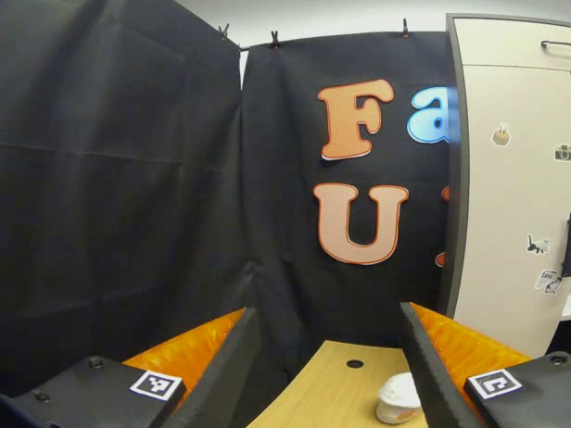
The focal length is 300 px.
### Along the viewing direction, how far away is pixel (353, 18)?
1.493 meters

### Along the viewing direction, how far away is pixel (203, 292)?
0.924 meters

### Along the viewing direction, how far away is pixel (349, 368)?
0.923 meters

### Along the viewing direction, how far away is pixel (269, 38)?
1.161 meters

